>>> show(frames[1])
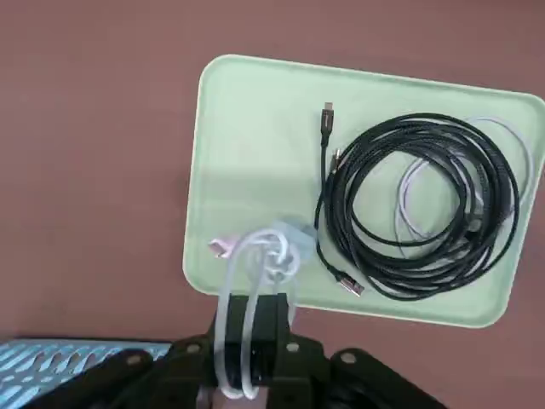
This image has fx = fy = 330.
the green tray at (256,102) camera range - 0.358 m
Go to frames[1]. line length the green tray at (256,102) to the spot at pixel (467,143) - 0.228 m
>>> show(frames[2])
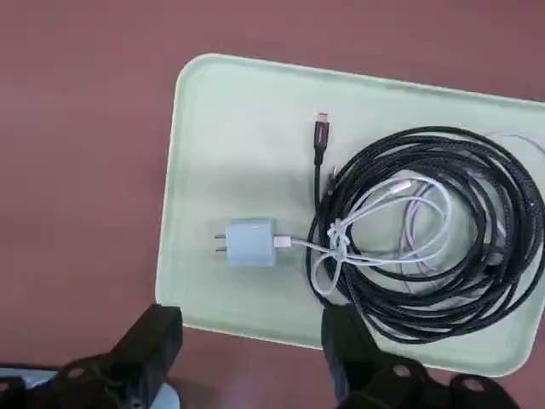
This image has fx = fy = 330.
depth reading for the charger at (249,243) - 0.315 m
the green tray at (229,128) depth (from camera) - 0.314 m
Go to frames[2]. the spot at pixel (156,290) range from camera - 0.336 m
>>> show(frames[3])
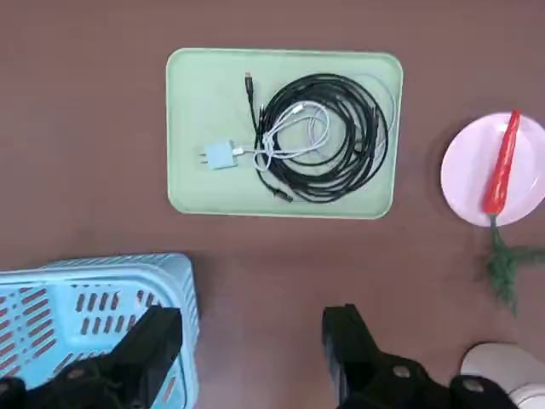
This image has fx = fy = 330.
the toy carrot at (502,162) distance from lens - 0.528 m
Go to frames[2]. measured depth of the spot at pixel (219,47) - 0.304 m
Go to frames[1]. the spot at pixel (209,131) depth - 0.364 m
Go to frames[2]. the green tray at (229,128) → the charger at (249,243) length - 0.111 m
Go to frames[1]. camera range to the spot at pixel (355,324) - 0.394 m
